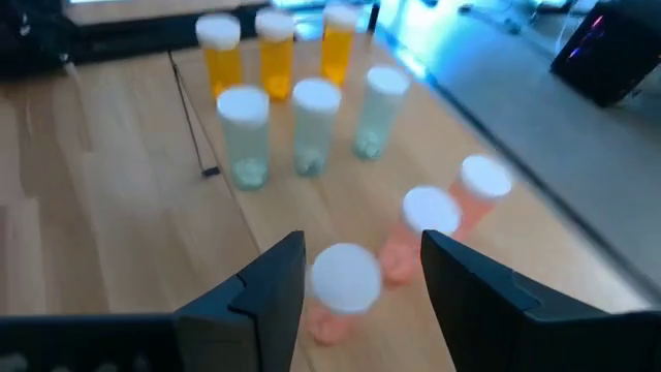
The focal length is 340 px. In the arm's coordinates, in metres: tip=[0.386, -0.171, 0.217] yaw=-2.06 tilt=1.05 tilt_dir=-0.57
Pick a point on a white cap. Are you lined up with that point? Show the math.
White cap: at (345, 273)
Going straight down, the gripper lands at: (358, 271)
Gap right in the picture ≈ -0.005 m
Gap up in the picture ≈ -0.001 m
Picture right, in the arm's axes = (cos(yaw), sin(yaw)) = (cos(-2.06), sin(-2.06)) = (-0.470, -0.883)
Picture up, in the arm's axes = (-sin(yaw), cos(yaw)) = (0.883, -0.470)
Move = gap right × picture right + gap up × picture up = -0.005 × (-0.470, -0.883) + (-0.001) × (0.883, -0.470) = (0.001, 0.005) m
Target = tip + move = (0.386, -0.171) + (0.001, 0.005) = (0.387, -0.166) m
Length of the move = √(0.001² + 0.005²) = 0.005 m
Lined up (within 0.02 m)? 0.005 < 0.02, so yes
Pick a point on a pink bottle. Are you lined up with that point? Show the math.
Pink bottle: at (430, 208)
Going straight down, the gripper lands at: (358, 271)
Gap right in the picture ≈ 0.033 m
Gap up in the picture ≈ 0.032 m
Picture right, in the arm's axes = (cos(yaw), sin(yaw)) = (cos(-2.06), sin(-2.06)) = (-0.470, -0.883)
Picture up, in the arm's axes = (-sin(yaw), cos(yaw)) = (0.883, -0.470)
Move = gap right × picture right + gap up × picture up = 0.033 × (-0.470, -0.883) + 0.032 × (0.883, -0.470) = (0.013, -0.044) m
Target = tip + move = (0.386, -0.171) + (0.013, -0.044) = (0.399, -0.215) m
Length of the move = √(0.013² + (-0.044)²) = 0.046 m
Lined up (within 0.02 m)? 0.046 ≥ 0.02, so no
